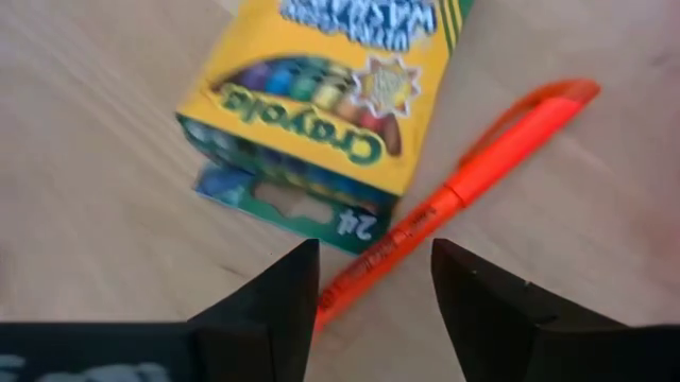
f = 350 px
Prompt: camera to pixel (132, 247) distance pls
[A] 7 cm [B] 25 cm [C] 13 cm
Response: C

Prompt: Is it pixel (292, 257) or pixel (629, 200) that's closer to the camera?
[A] pixel (629, 200) [B] pixel (292, 257)
Response: B

Prompt: How far does the camera sit from pixel (303, 97)?
[A] 18 cm [B] 11 cm [C] 6 cm
Response: B

Prompt: Pixel (337, 363) — depth?
[A] 7 cm [B] 18 cm [C] 5 cm [D] 12 cm
Response: D

Prompt: How far is pixel (321, 304) from where the picture was taken?
[A] 12 cm [B] 22 cm [C] 6 cm
Response: A

Prompt: what is distance of pixel (166, 116) to the camera
[A] 9 cm [B] 14 cm
Response: B

Prompt: dist pixel (166, 116) to pixel (132, 247)?
[A] 5 cm [B] 3 cm
Response: A

